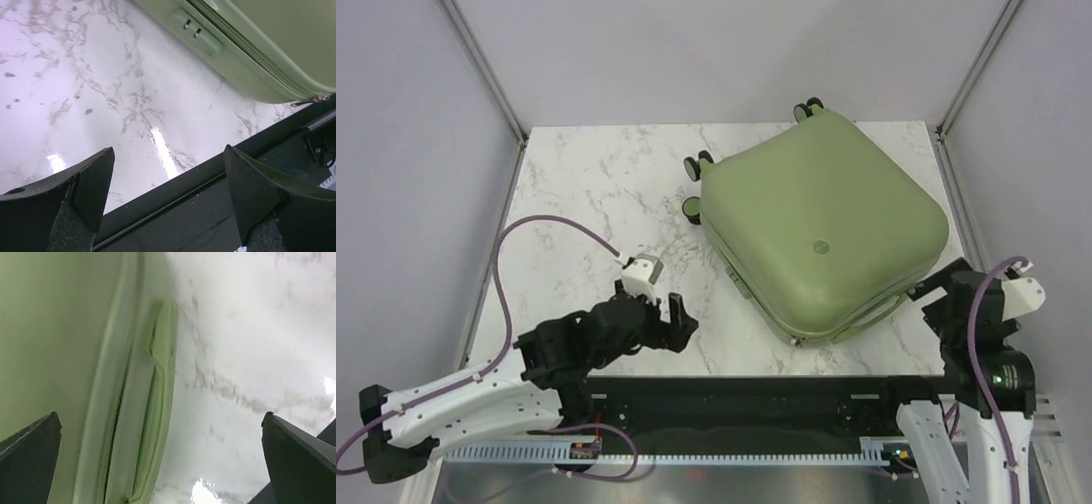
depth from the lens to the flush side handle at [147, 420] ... 32.2 centimetres
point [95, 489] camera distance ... 25.6 centimetres
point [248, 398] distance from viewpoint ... 34.3 centimetres
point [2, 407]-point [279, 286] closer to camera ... point [2, 407]
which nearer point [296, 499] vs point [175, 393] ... point [296, 499]
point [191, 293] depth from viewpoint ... 36.5 centimetres
